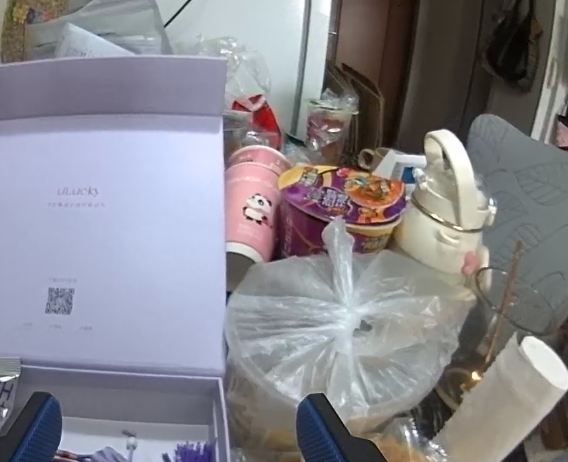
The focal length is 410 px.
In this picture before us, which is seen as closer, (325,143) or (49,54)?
(49,54)

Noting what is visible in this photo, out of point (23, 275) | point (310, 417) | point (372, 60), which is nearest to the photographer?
point (310, 417)

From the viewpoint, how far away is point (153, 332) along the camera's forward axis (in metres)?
0.243

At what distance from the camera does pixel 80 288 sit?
0.802 feet

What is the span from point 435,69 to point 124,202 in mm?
3351

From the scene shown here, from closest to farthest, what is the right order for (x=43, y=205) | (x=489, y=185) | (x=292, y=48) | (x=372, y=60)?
1. (x=43, y=205)
2. (x=489, y=185)
3. (x=292, y=48)
4. (x=372, y=60)

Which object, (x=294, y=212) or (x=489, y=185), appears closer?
(x=294, y=212)

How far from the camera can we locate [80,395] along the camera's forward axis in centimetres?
22.9

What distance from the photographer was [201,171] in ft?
1.029

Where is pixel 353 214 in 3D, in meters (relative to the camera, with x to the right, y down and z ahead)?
(0.064, -0.016, 0.372)

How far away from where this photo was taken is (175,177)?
305 millimetres

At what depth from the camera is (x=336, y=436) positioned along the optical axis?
0.096 m

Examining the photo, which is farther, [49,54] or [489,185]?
[489,185]

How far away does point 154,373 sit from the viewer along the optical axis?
0.232m

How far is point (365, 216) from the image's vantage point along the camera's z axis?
36.9cm

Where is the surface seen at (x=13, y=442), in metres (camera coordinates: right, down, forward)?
(-0.063, 0.051, 0.073)

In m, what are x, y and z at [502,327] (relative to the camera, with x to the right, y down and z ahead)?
(0.183, 0.069, 0.295)

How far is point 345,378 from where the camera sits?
21.7 cm

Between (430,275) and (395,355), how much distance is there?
0.069m

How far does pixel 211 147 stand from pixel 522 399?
0.292m

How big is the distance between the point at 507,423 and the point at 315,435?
0.193 metres

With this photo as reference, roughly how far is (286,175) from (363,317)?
0.722 feet

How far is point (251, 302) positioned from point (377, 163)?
48.5 centimetres
